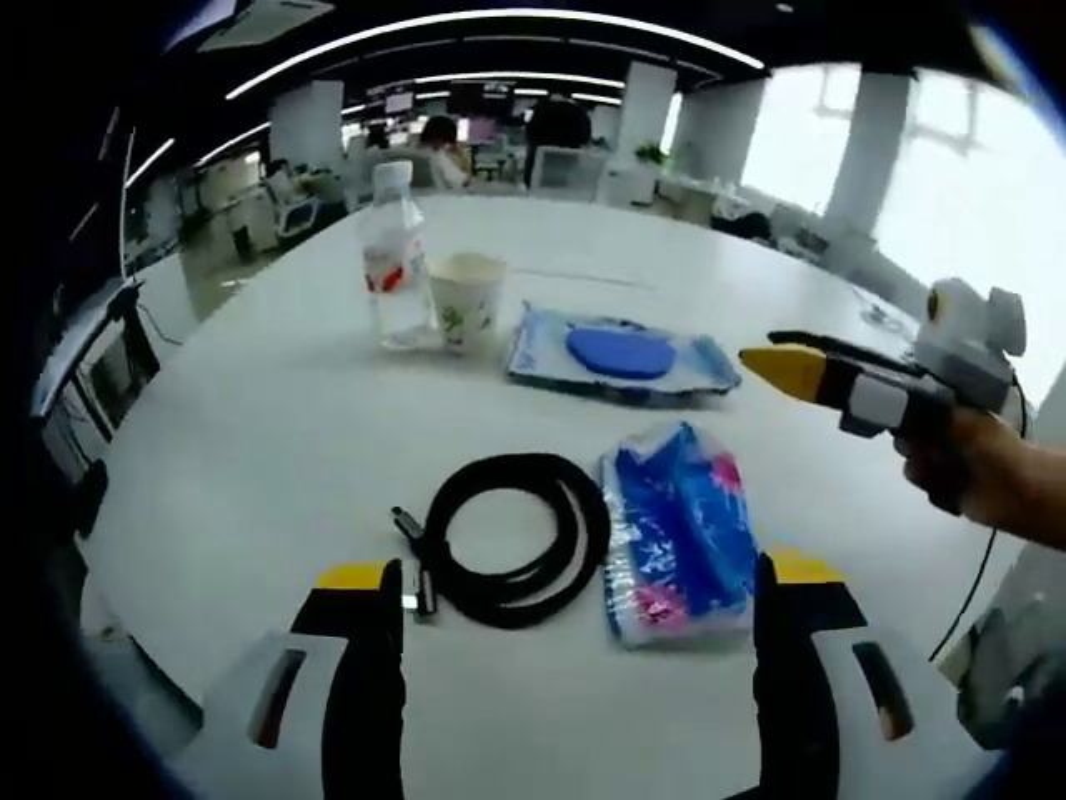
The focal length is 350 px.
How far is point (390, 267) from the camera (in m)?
0.250
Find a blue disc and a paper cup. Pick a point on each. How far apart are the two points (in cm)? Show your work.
Blue disc: pixel (620, 354), depth ≈ 32.8 cm
Paper cup: pixel (463, 282), depth ≈ 26.0 cm
Offset in the image plane ≈ 14.1 cm
Depth offset = 32.8 − 26.0 = 6.8 cm
Distance = √(offset in the image plane² + depth offset²) = √(14.1² + 6.8²) = 15.7 cm
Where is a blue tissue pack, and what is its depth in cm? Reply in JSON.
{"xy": [678, 567], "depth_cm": 18.1}
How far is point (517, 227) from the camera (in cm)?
65.0
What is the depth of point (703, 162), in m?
3.989
